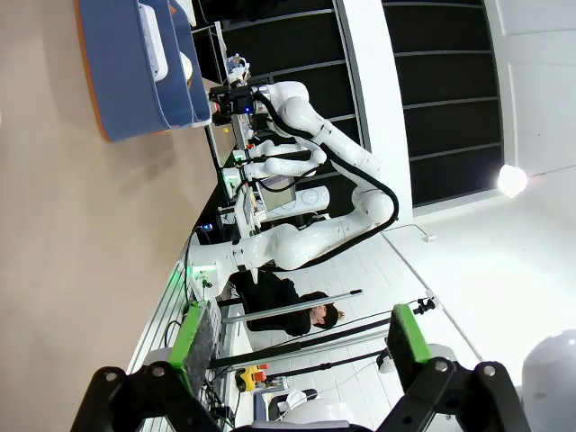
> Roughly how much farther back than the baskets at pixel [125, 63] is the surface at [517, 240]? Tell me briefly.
2485 millimetres more distance.
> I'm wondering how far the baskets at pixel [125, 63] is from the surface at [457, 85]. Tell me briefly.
Looks like 4039 millimetres.
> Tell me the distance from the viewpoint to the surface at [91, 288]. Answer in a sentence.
It's 301 millimetres away.
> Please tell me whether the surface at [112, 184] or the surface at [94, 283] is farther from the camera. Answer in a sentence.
It's the surface at [112, 184].
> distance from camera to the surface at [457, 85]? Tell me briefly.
3354 millimetres.
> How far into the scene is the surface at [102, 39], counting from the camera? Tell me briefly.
Somewhere near 333 millimetres.
